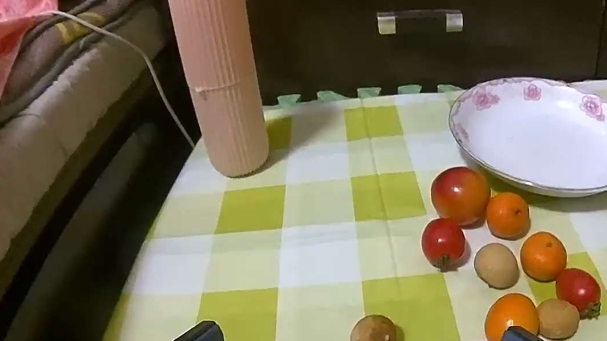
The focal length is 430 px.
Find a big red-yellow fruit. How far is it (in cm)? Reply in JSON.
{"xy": [461, 195], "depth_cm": 29.8}
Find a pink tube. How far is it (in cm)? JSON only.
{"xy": [217, 65], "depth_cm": 29.9}
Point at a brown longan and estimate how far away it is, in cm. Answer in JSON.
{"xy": [558, 319], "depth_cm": 23.2}
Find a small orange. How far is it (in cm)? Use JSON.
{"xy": [507, 214], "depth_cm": 29.2}
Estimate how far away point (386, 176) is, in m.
0.37
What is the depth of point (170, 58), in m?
0.44
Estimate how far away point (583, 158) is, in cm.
35.4
